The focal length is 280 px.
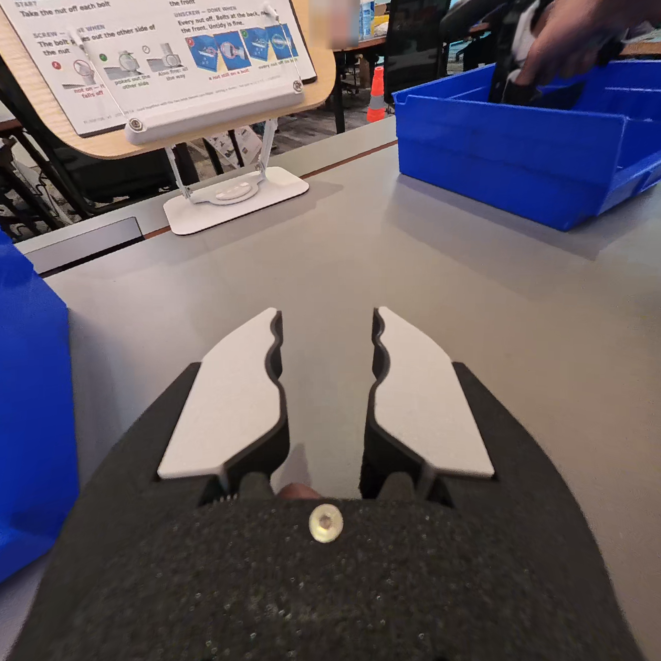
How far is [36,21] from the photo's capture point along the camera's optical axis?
0.849 ft

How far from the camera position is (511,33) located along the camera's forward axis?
0.328 m

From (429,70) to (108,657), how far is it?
10.566 feet

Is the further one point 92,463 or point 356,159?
point 356,159

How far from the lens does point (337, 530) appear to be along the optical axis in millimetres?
49

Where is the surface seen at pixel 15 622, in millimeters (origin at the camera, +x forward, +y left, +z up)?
(137, 156, -145)

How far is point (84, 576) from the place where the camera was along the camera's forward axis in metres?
0.046

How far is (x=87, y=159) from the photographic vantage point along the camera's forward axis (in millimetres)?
1258

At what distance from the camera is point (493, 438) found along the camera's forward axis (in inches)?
2.67

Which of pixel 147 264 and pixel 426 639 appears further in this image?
pixel 147 264

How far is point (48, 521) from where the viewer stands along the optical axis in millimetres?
141

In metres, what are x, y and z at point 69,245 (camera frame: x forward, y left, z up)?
(0.432, 0.406, 0.133)

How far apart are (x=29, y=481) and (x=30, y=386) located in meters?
0.070

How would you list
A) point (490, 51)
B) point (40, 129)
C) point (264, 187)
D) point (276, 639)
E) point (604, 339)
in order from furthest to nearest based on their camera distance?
1. point (490, 51)
2. point (40, 129)
3. point (264, 187)
4. point (604, 339)
5. point (276, 639)

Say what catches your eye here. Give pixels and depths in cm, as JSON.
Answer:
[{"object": "orange cone", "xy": [376, 96], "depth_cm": 154.7}, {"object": "tan board", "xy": [322, 71], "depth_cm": 36.4}, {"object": "grey worktop", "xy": [357, 257], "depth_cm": 30.9}, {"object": "white stand", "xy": [236, 196], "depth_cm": 45.1}]

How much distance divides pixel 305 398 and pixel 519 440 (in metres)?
0.149

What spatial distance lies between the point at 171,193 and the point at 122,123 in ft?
0.826

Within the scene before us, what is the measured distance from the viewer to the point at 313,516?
50 mm
